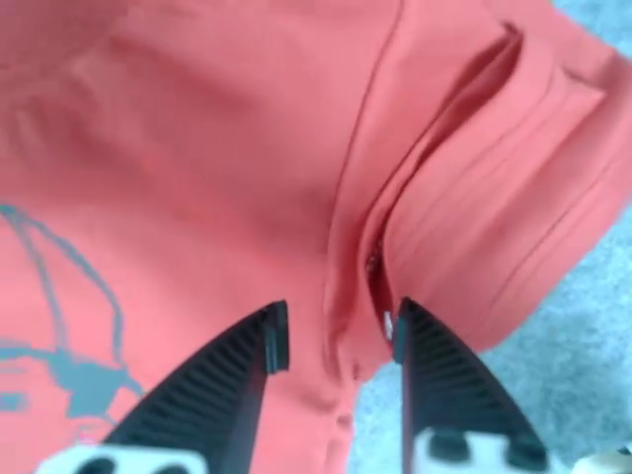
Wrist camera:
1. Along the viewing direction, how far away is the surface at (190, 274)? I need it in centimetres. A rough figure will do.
14 centimeters.
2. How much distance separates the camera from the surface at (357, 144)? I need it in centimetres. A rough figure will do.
13 centimeters.
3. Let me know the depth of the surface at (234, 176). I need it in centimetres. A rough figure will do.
13 centimeters.
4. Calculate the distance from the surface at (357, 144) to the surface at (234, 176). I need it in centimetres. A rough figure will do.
4 centimeters.
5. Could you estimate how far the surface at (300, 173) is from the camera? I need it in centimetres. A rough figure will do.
13 centimeters.
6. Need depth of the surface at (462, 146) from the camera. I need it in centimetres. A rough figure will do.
13 centimeters.
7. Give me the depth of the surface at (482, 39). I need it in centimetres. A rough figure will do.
13 centimeters.
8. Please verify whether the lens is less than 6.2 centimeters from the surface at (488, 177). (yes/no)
No.
